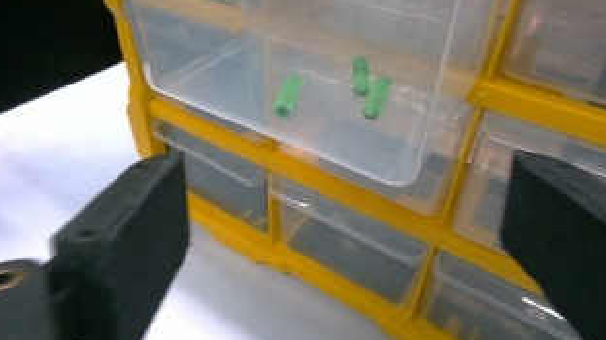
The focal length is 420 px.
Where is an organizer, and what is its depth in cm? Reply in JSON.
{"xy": [521, 28], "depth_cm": 16.8}
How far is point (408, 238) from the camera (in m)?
0.25
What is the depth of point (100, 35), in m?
1.27
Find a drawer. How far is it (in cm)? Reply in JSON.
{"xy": [391, 249], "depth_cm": 25.6}
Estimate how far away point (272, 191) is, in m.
0.29
